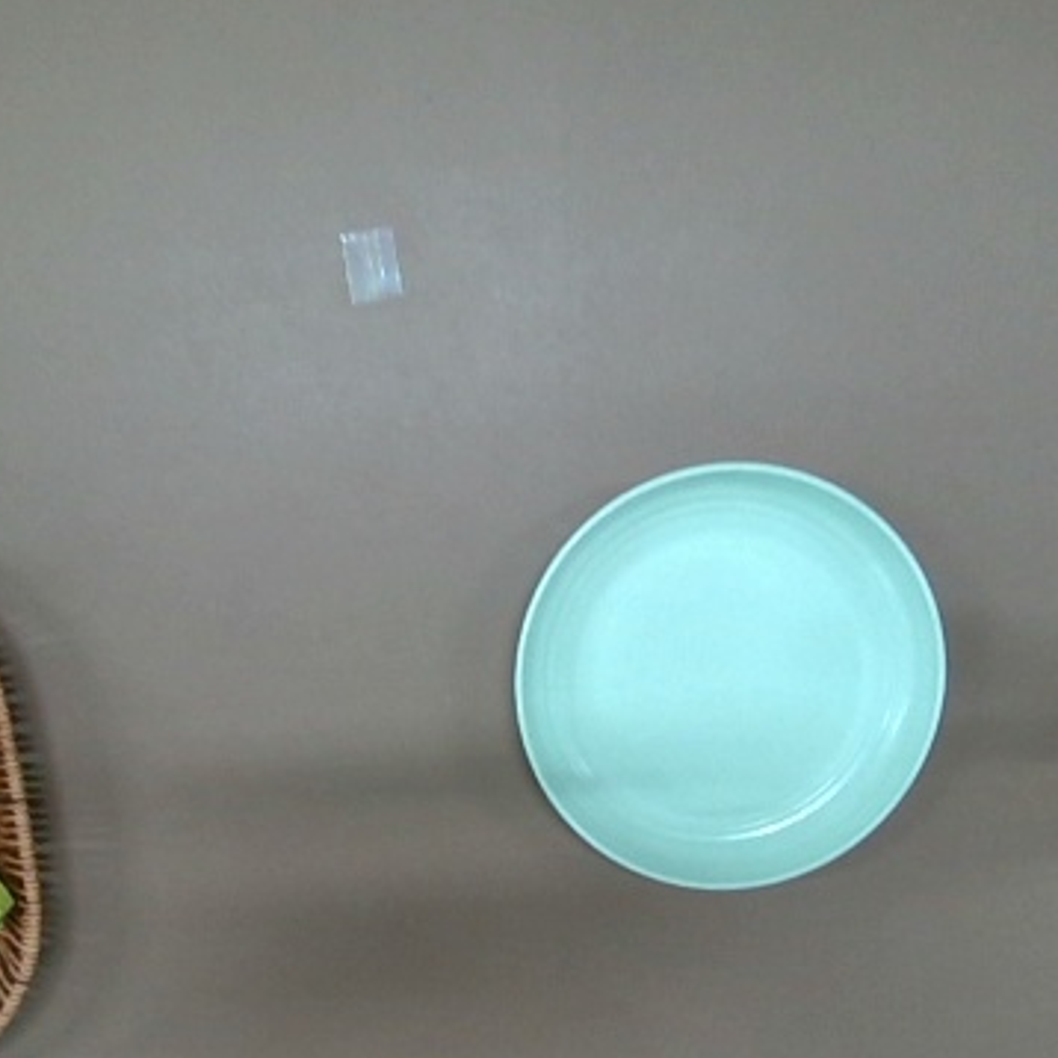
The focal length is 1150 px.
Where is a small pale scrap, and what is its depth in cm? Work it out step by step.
Location: (370, 264)
Endpoints: (364, 227), (379, 303)
Apparent span = sqrt((379 - 364)^2 + (303 - 227)^2) = 77 px
Actual span: about 3.4 cm
Distance from the camera = focal length * actual span / apparent span = 1150 * 3.4 / 77 = 50.8 cm
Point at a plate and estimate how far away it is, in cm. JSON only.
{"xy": [731, 675], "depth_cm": 54.4}
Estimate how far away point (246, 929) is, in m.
0.574
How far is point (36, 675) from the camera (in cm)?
55.5
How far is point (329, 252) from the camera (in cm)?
52.0
